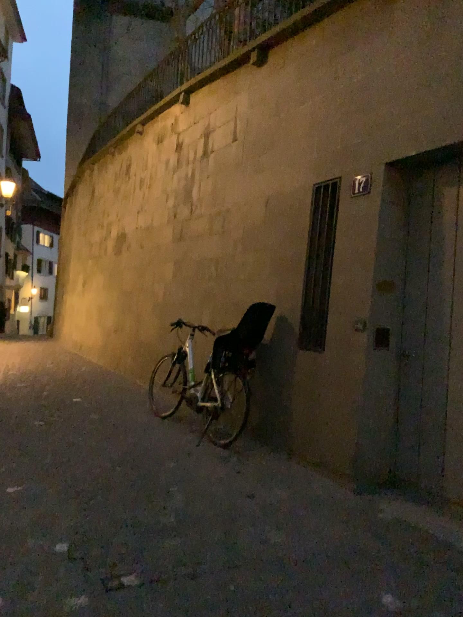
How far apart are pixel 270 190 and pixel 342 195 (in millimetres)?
1063

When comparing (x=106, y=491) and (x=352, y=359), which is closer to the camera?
(x=106, y=491)

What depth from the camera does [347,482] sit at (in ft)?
12.3

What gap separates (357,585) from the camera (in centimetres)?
242

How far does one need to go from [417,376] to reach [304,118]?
249cm

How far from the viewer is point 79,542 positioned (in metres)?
2.74

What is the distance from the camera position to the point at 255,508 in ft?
10.7

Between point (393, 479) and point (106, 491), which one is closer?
point (106, 491)

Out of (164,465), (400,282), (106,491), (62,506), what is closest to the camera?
(62,506)

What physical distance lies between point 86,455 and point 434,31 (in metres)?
4.01

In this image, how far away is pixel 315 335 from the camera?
4324mm

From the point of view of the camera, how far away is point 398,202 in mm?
3729

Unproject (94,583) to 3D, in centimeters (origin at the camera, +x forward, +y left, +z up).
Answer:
(236, 63, -129)

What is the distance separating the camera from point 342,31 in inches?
167

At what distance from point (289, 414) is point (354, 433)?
2.86ft

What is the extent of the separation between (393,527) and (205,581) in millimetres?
1263

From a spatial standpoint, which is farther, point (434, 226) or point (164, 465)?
point (164, 465)

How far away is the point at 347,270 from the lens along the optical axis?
3941mm

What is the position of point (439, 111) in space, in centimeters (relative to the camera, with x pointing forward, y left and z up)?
(332, -135, 123)

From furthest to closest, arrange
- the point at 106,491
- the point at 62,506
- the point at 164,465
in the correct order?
the point at 164,465, the point at 106,491, the point at 62,506

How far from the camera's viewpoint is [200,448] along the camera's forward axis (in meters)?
4.43

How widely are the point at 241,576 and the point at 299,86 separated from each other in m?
4.09

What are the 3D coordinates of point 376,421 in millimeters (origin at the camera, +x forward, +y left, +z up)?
(3770, -1069, -881)
